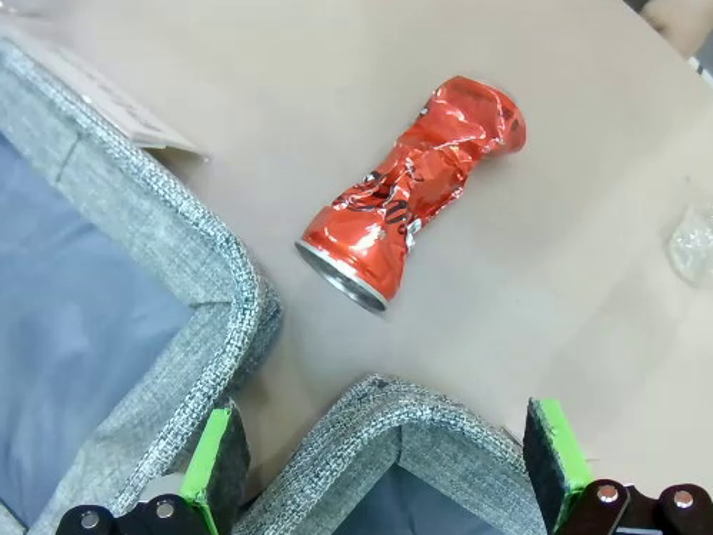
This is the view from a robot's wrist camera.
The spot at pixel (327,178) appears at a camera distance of 26.8 cm.
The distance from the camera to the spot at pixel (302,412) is 24.8 cm.
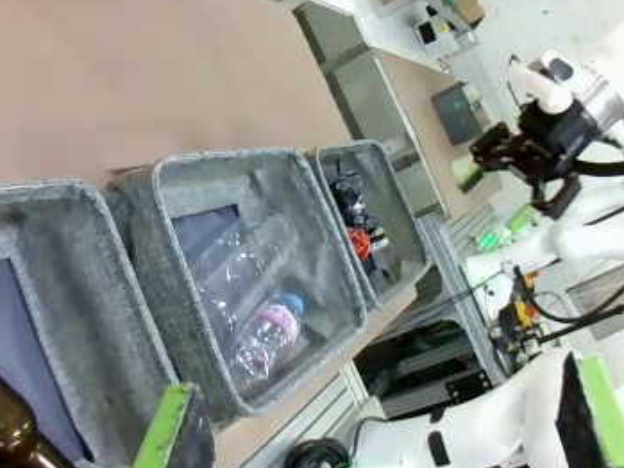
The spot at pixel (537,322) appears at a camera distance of 227.5 cm.
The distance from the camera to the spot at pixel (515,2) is 316.6 cm.
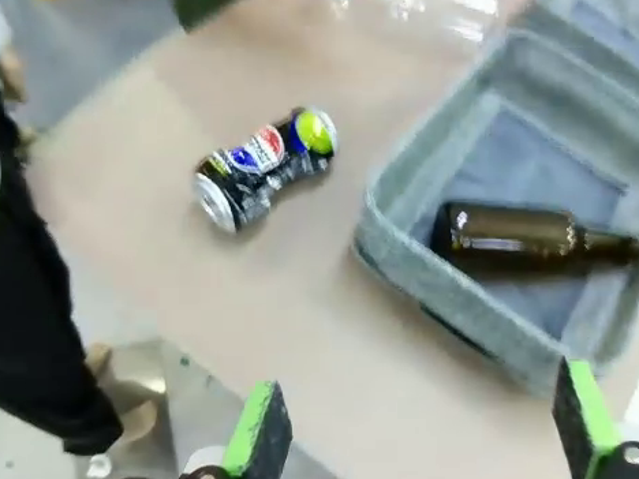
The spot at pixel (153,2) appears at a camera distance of 209.6 cm.
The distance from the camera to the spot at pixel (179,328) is 38.0 cm.
